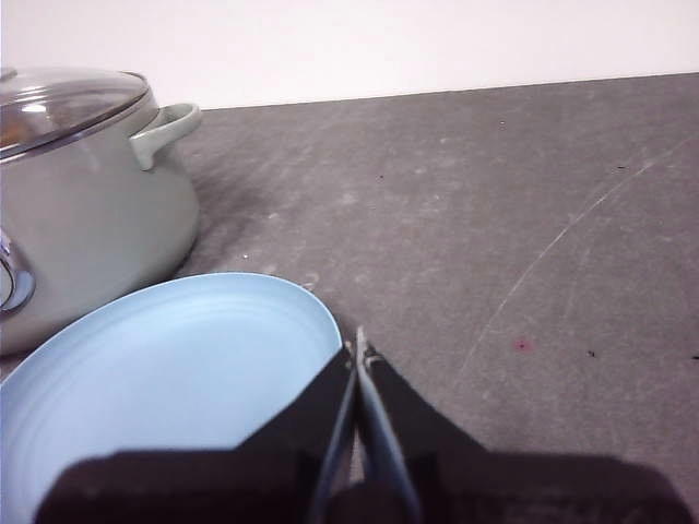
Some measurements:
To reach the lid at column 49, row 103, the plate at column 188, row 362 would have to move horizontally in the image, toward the left.
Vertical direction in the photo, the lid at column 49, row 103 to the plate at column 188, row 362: down.
